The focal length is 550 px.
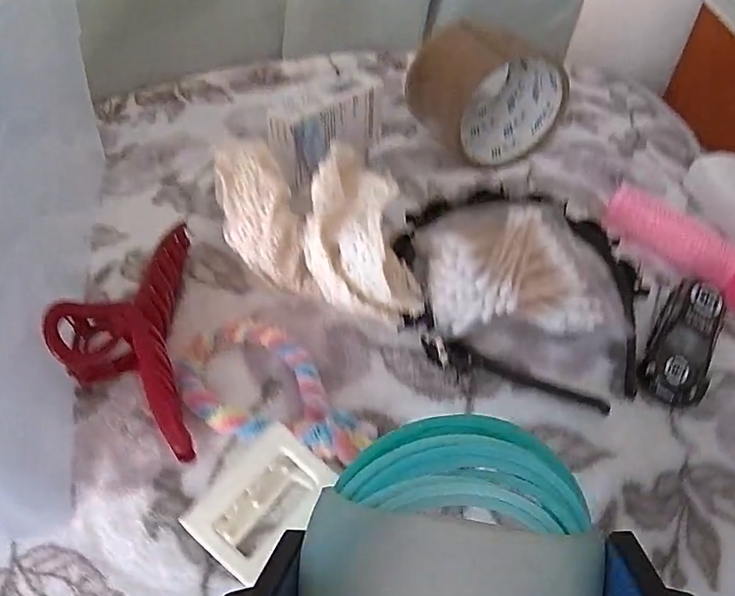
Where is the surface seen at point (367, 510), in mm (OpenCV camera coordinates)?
(-1, 44, 107)

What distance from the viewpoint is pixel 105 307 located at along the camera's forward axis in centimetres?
23.1

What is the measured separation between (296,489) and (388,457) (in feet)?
0.281

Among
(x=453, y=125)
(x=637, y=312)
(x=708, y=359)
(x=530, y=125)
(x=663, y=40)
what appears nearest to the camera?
(x=708, y=359)

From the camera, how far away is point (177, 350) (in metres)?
0.247

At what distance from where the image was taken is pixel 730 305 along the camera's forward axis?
0.259 meters

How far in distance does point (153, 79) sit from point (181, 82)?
2.4 cm

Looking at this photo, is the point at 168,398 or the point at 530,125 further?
the point at 530,125

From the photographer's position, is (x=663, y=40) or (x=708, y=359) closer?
(x=708, y=359)

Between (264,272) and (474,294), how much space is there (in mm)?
92

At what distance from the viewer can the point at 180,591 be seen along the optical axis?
0.176 m

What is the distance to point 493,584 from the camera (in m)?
0.097

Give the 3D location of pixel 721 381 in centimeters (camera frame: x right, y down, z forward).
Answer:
(17.4, 3.6, 22.7)

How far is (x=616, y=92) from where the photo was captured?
41.1 centimetres

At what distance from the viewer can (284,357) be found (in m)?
0.235

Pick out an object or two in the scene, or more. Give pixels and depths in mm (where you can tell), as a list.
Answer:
- small box (324,130): 307 mm
- frosted band (457,591)
- white tray (258,502): 181 mm

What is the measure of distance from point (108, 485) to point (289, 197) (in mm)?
144

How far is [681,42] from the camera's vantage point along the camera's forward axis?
15.33 inches
